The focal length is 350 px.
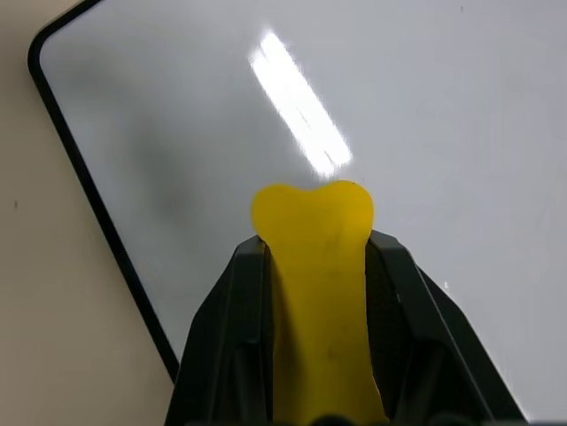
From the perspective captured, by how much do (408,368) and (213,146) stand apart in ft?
0.317

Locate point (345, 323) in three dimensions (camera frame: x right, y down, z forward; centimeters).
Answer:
(1.6, 2.7, 8.4)

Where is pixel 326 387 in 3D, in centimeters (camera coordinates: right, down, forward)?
(1.1, 4.1, 8.1)

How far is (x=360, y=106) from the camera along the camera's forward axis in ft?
0.415

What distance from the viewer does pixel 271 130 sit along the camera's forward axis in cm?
12.9

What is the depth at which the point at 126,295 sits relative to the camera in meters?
0.125

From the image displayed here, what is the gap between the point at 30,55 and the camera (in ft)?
0.442

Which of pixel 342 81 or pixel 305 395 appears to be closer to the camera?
pixel 305 395

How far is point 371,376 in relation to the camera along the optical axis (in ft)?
0.265

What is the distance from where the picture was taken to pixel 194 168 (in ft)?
0.423

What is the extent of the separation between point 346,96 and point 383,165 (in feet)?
0.094

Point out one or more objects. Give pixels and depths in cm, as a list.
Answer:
- yellow eraser (315,267): 8.7 cm

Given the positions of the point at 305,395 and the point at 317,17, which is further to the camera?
the point at 317,17

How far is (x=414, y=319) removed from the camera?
0.064 m

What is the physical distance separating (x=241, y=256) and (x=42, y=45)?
12.6cm

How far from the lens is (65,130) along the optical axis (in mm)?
134

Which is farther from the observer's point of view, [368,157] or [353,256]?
[368,157]

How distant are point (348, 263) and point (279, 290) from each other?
1.8 cm
